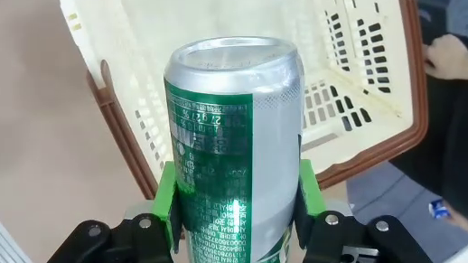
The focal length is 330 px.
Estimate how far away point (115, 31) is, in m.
0.320
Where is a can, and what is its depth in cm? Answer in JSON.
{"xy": [235, 89], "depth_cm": 9.6}
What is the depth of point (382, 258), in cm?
8.2
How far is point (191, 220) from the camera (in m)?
0.118
